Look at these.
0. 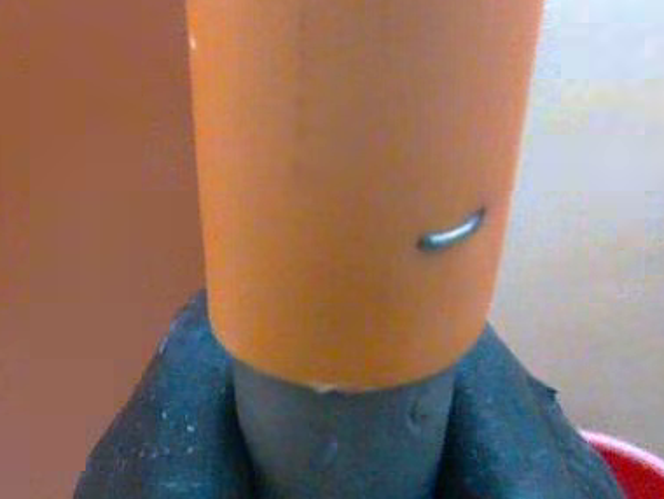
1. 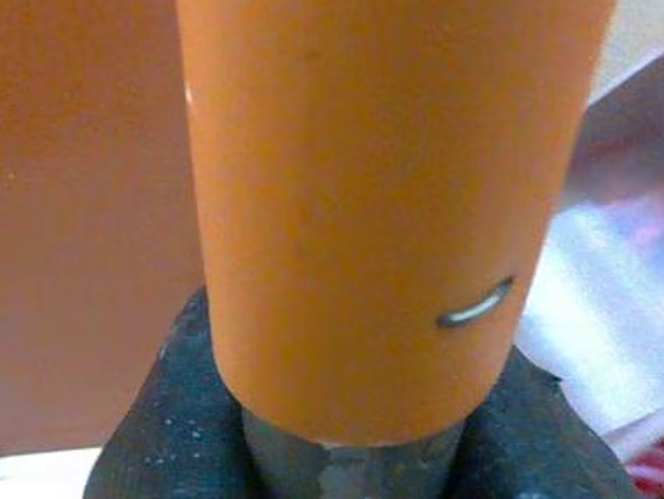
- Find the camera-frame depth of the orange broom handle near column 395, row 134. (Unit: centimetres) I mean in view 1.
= 5
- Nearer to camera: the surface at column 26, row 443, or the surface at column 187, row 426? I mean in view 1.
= surface at column 187, row 426
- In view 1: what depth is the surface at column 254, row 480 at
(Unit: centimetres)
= 6
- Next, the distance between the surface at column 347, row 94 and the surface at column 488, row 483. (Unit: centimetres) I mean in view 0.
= 4
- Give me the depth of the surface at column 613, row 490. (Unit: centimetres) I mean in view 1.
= 6
